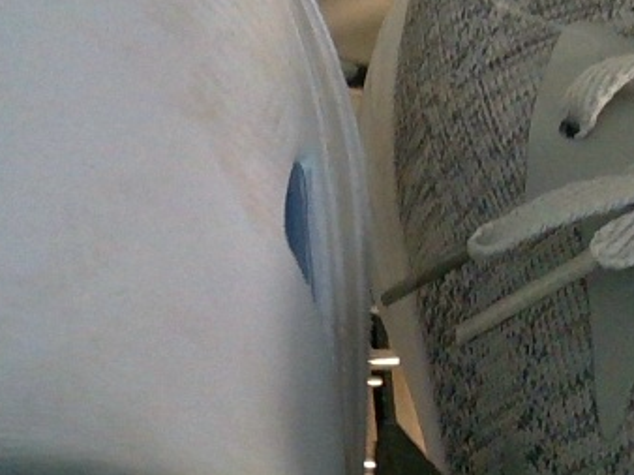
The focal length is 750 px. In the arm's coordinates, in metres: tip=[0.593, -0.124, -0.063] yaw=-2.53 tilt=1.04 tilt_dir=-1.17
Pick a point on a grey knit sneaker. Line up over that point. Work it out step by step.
Grey knit sneaker: pixel (556, 286)
Spot straight below the gripper: (332, 443)
Gap right in the image ≈ 0.023 m
Gap up in the image ≈ 0.018 m
Image right, in the arm's axes = (cos(yaw), sin(yaw)) = (cos(-2.53), sin(-2.53)) = (-0.819, -0.574)
Image up, in the arm's axes = (-sin(yaw), cos(yaw)) = (0.574, -0.819)
Move = gap right × image right + gap up × image up = 0.023 × (-0.819, -0.574) + 0.018 × (0.574, -0.819) = (-0.009, -0.028) m
Goal = tip + move = (0.593, -0.124) + (-0.009, -0.028) = (0.584, -0.152) m
Length of the move = √((-0.009)² + (-0.028)²) = 0.029 m
Lined up before the move (within 0.02 m)? 0.029 ≥ 0.02, so no
